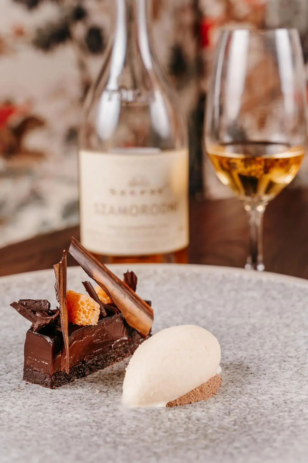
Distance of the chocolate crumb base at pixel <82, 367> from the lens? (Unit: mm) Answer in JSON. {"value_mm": 530}
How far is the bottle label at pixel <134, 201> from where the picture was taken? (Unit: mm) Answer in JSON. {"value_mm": 733}
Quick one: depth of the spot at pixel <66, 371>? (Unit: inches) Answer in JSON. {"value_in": 20.3}
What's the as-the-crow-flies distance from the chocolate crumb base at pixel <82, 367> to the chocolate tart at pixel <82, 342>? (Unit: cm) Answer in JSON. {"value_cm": 1.3}
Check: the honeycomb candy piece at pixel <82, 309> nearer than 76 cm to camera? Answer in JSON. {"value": true}
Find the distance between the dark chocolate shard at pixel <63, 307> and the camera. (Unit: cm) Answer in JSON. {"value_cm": 51.6}
